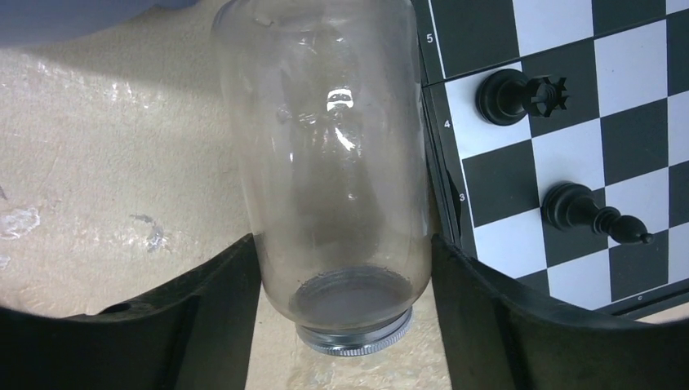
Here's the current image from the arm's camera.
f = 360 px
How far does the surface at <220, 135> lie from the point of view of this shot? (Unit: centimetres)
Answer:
That's 16.8 centimetres.
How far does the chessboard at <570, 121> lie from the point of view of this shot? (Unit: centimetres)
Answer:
That's 16.5 centimetres.
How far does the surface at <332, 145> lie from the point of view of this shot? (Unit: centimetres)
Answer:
That's 11.5 centimetres.
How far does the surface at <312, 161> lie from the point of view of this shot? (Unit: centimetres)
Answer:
That's 11.6 centimetres.
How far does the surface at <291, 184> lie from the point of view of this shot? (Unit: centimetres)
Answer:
That's 11.8 centimetres.
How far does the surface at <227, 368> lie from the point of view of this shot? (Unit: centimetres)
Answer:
That's 10.0 centimetres.
